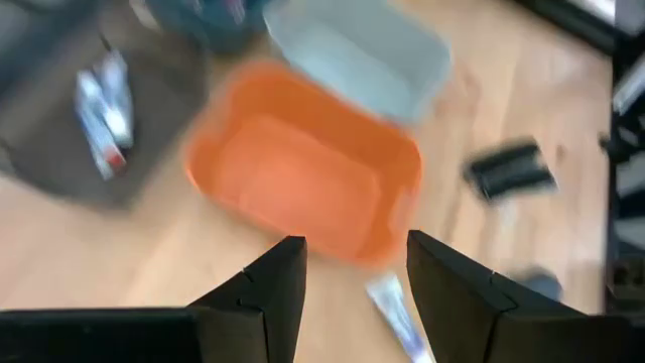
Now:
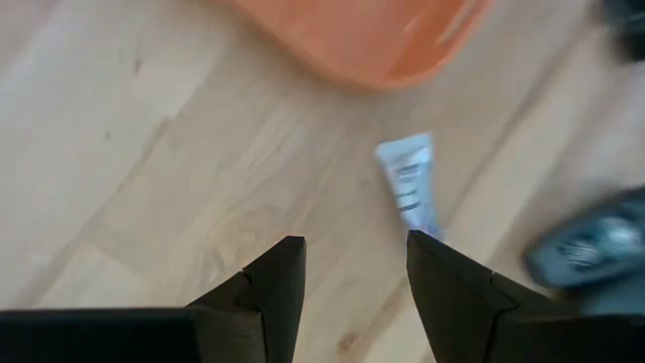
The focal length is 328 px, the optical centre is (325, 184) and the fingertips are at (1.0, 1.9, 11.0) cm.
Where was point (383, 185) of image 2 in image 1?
[378, 315]
